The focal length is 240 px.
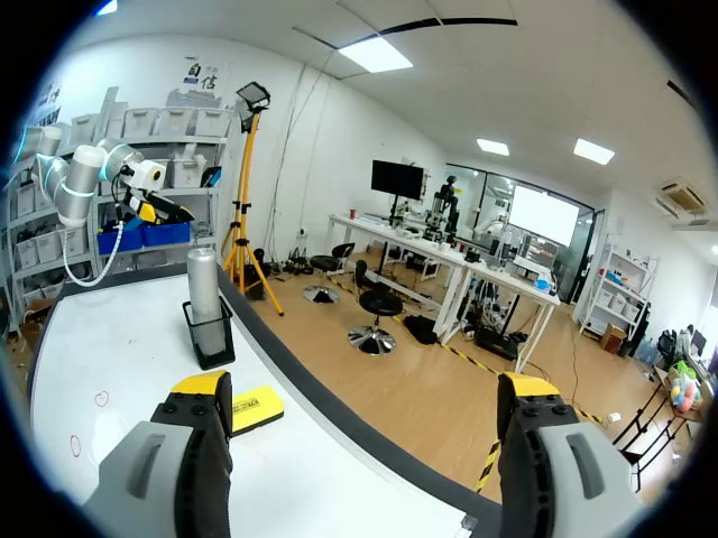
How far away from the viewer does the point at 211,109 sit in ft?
3.85

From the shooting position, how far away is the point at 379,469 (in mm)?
232

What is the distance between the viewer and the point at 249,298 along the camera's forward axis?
1.99 meters

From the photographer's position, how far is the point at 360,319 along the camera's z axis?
2.09m

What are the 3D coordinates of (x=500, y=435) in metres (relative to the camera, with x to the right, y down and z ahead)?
(0.053, 0.063, 0.065)

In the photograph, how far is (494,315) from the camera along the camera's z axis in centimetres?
240.1

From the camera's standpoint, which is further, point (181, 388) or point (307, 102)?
point (307, 102)

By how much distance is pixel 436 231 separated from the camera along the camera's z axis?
2987 millimetres

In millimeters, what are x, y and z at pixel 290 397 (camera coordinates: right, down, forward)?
(-118, 194, 323)

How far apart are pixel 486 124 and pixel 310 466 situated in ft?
14.04

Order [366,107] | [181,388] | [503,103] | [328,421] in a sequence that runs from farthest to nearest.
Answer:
[366,107]
[503,103]
[328,421]
[181,388]

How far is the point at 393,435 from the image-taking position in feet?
3.37

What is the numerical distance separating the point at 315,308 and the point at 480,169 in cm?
516.1

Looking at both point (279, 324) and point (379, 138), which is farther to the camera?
point (379, 138)

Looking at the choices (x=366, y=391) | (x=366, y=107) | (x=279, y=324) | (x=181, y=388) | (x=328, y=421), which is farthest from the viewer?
(x=366, y=107)

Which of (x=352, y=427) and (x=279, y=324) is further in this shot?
(x=279, y=324)

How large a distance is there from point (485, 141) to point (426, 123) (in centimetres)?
117.5

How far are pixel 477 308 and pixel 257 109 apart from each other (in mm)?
2946

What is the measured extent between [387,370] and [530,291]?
44.56 inches

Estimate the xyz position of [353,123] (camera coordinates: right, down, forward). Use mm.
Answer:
(-160, -2207, 2964)

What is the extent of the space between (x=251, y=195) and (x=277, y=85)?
1.37 m

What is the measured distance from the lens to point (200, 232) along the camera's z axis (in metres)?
1.69

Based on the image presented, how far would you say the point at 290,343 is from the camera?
5.215ft
